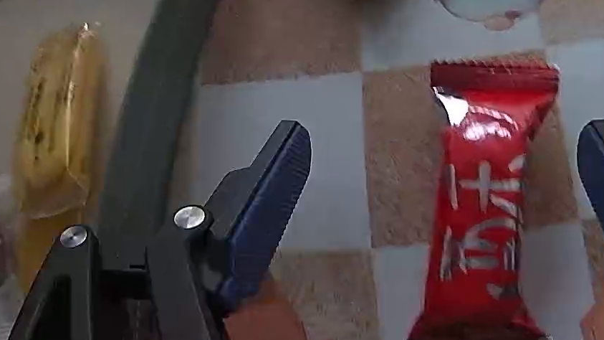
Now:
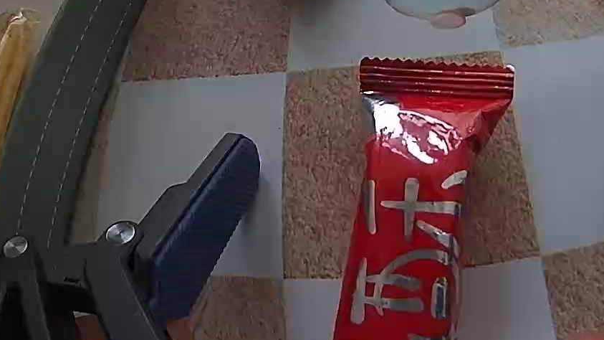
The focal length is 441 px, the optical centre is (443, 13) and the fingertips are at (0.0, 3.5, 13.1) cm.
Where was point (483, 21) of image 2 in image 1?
[529, 23]
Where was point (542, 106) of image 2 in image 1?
[579, 99]
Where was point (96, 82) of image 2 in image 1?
[179, 89]
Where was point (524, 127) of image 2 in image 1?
[566, 115]
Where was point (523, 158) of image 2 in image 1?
[565, 141]
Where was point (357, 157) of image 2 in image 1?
[430, 144]
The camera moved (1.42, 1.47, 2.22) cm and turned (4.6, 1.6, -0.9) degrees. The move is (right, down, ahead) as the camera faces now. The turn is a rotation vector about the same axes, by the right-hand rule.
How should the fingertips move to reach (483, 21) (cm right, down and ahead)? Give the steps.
Match in image 1: (529, 23)
Lens distortion: small
Without the rotation = (529, 23) rotated by (-4.6, -1.6, 0.9) degrees = (516, 60)
Disparity in y = 60 − 21 = 39 px
Pixels from centre = 60 − 13 = 47 px
Depth = (focal length × move down − pixels from centre × move ahead) / disparity = (441 × 1.47 − 47 × 2.22) / 39 = (648.27 − 104.34) / 39 = 543.93 / 39 = 13.9 cm
Right of the camera = (x − centre x) × depth / focal length = (483 − 443) × 13.9 / 441 = 1.3 cm
Down from the camera = (y − centre y) × depth / focal length = (21 − 13) × 13.9 / 441 = 0.3 cm
Offset = (right, down, depth) − fingertips = (1.3, 0.3, 13.9) − (0.0, 3.5, 13.1) = (1.3, -3.2, 0.8) cm
Is that point where the fingertips would close? no
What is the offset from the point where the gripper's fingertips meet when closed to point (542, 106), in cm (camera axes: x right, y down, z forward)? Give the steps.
Match in image 1: (579, 99)
Lens distortion: small
Without the rotation = (579, 99) rotated by (-4.6, -1.6, 0.9) degrees = (566, 138)
Disparity in y = 138 − 106 = 32 px
Pixels from centre = 138 − 13 = 125 px
Depth = (focal length × move down − pixels from centre × move ahead) / disparity = (441 × 1.47 − 125 × 2.22) / 32 = (648.27 − 277.5) / 32 = 370.77 / 32 = 11.6 cm
Right of the camera = (x − centre x) × depth / focal length = (542 − 443) × 11.6 / 441 = 2.6 cm
Down from the camera = (y − centre y) × depth / focal length = (106 − 13) × 11.6 / 441 = 2.4 cm
Offset = (right, down, depth) − fingertips = (2.6, 2.4, 11.6) − (0.0, 3.5, 13.1) = (2.6, -1.1, -1.5) cm
Is that point where the fingertips would close? maybe
